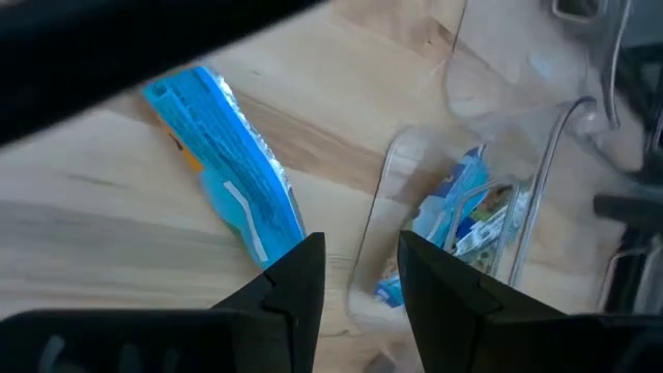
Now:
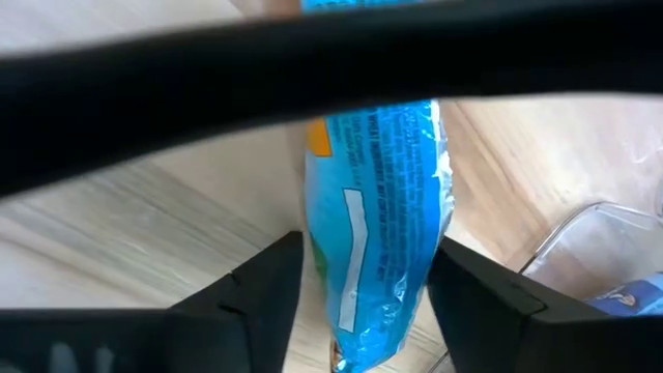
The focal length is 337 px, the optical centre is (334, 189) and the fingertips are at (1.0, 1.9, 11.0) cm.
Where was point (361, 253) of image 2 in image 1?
[250, 213]
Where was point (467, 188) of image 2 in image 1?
[311, 154]
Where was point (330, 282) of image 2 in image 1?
[245, 240]
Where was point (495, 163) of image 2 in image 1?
[321, 133]
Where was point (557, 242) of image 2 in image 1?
[393, 163]
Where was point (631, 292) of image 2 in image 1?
[451, 173]
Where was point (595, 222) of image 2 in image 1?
[411, 140]
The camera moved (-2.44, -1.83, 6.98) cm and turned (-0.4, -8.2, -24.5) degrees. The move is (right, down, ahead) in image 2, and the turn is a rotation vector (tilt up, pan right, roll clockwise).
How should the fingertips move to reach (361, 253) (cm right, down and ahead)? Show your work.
In image 1: (250, 213)
Lens distortion: small
With the camera's turn undone = (250, 213) rotated by (0.4, 8.2, 24.5) degrees = (297, 184)
Parallax in y = 184 - 253 = -69 px
Pixels from centre = 184 - 189 = -5 px
Depth = (focal length * move down - pixels from centre * move ahead) / parallax = (337 * (-1.83) - (-5) * 6.98) / (-69) = (-616.71 - (-34.9)) / (-69) = -581.81 / (-69) = 8.4 cm
Right of the camera = (x - centre x) * depth / focal length = (361 - 334) * 8.4 / 337 = 0.7 cm
Down from the camera = (y - centre y) * depth / focal length = (253 - 189) * 8.4 / 337 = 1.6 cm
Offset = (right, down, depth) - fingertips = (0.7, 1.6, 8.4) - (1.0, 1.9, 11.0) = (-0.3, -0.3, -2.6) cm
If I closed now, would that point be between the fingertips? maybe
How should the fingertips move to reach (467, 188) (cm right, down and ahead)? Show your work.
In image 1: (311, 154)
Lens distortion: small
With the camera's turn undone = (311, 154) rotated by (0.4, 8.2, 24.5) degrees = (375, 155)
Parallax in x = 375 - 467 = -92 px
Pixels from centre = 375 - 334 = 41 px
Depth = (focal length * move right - pixels from centre * move ahead) / parallax = (337 * (-2.44) - 41 * 6.98) / (-92) = (-822.28 - 286.18) / (-92) = -1108.46 / (-92) = 12.0 cm
Right of the camera = (x - centre x) * depth / focal length = (467 - 334) * 12.0 / 337 = 4.7 cm
Down from the camera = (y - centre y) * depth / focal length = (188 - 189) * 12.0 / 337 = 0.0 cm
Offset = (right, down, depth) - fingertips = (4.7, 0.0, 12.0) - (1.0, 1.9, 11.0) = (3.7, -1.9, 1.0) cm
If I closed now, would that point be between the fingertips? no
